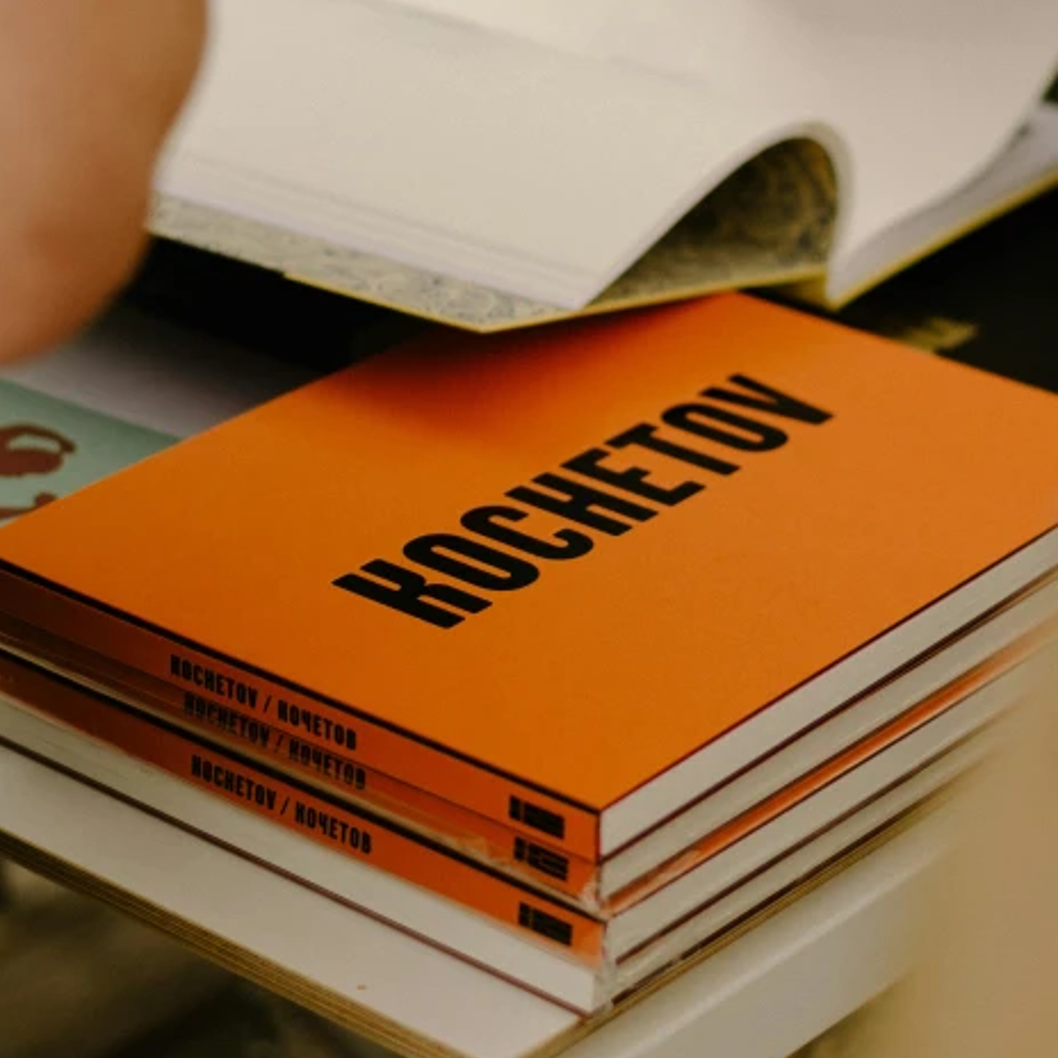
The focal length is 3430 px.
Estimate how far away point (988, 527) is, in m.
1.136
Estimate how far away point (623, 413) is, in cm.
120.8
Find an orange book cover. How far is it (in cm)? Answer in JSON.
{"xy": [324, 822], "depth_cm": 106.3}
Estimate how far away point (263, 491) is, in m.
1.151
